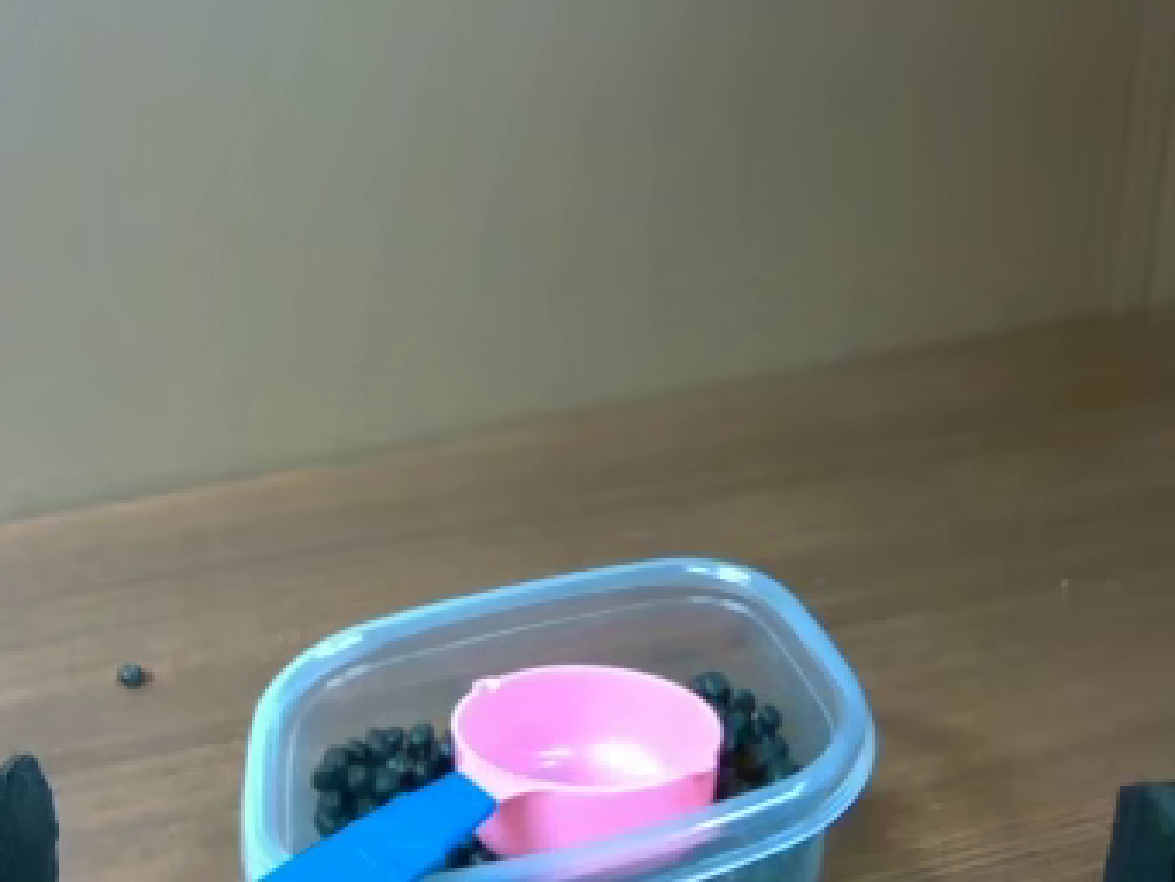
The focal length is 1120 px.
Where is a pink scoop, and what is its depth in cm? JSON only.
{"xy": [590, 739], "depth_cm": 32.5}
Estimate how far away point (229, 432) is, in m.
0.619
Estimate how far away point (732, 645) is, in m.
0.351
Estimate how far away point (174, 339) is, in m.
0.593
